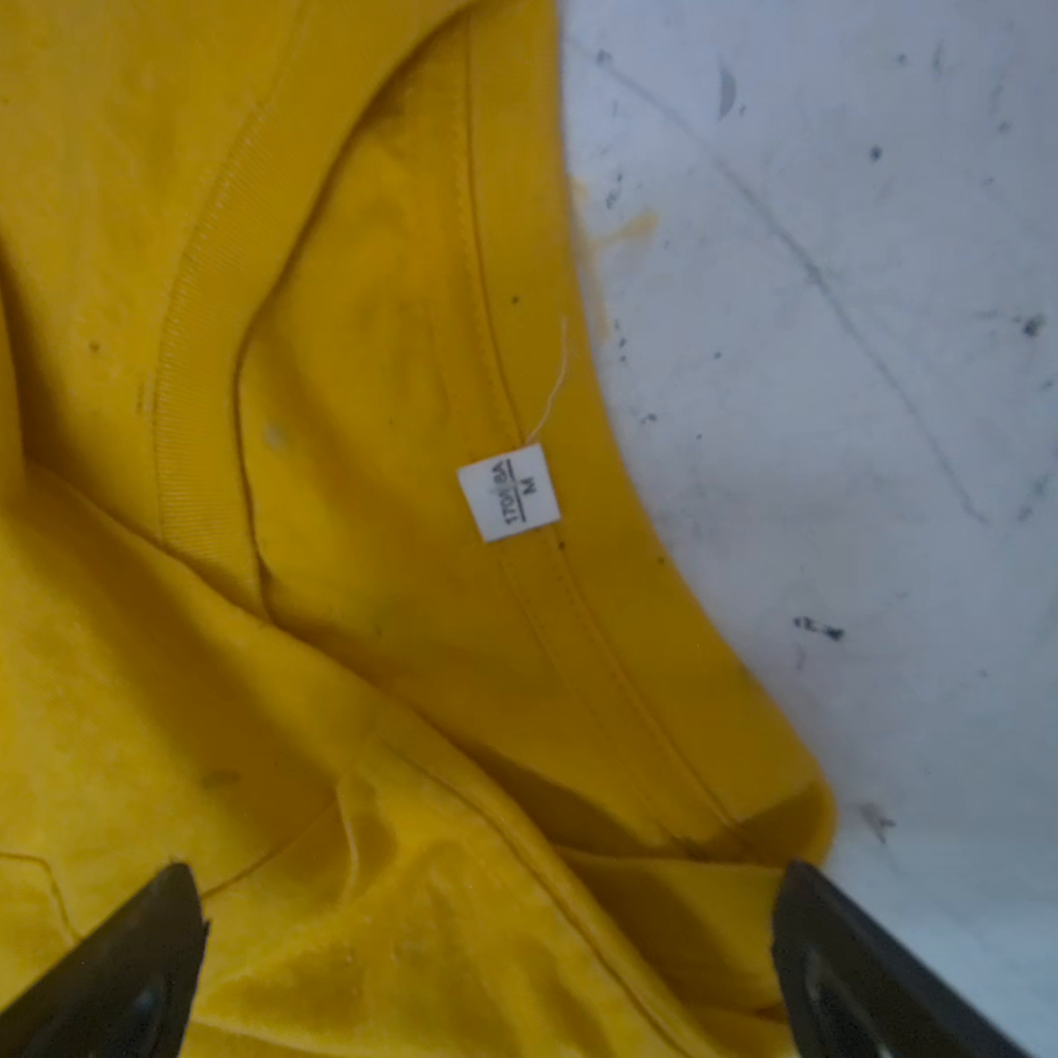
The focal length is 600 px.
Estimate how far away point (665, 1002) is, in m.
0.100
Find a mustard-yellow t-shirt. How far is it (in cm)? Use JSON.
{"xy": [102, 328], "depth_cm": 12.4}
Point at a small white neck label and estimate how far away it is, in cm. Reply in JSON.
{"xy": [505, 484], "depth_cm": 11.1}
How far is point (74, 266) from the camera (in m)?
0.124
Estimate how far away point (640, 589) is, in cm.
11.0
